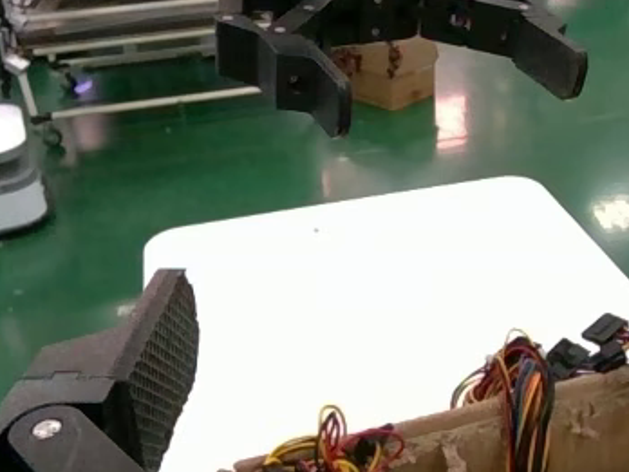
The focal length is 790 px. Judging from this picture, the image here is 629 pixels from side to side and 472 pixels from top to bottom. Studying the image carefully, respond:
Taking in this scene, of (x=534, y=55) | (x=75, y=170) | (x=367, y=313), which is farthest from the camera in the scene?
(x=75, y=170)

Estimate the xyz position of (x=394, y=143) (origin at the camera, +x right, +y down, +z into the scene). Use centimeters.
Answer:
(29.0, -32.6, 279.4)

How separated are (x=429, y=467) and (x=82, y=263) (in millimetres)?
1998

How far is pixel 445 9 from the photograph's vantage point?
1.161 feet

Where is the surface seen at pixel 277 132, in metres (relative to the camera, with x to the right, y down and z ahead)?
(-0.129, -0.379, 2.950)

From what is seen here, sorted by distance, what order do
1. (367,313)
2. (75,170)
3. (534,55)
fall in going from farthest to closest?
(75,170), (367,313), (534,55)

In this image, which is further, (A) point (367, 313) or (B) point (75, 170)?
(B) point (75, 170)

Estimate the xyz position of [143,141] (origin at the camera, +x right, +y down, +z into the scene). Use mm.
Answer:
(-613, -341, 2954)

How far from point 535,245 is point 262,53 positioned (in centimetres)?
76.6

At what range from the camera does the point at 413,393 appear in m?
0.786

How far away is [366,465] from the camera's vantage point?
1.300ft

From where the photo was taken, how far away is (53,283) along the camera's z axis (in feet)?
7.223

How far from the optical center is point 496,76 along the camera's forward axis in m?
3.288

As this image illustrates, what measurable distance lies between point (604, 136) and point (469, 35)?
8.324 ft

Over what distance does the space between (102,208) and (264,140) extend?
26.18 inches

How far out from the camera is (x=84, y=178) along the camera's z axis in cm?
272.6

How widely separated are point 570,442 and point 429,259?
577 millimetres

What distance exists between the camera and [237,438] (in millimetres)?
744

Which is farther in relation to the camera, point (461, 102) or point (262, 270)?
point (461, 102)

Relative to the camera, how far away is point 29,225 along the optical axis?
2.465 m

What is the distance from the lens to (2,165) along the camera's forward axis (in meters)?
2.368

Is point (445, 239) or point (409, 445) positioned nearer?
point (409, 445)

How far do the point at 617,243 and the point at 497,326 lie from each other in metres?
1.418
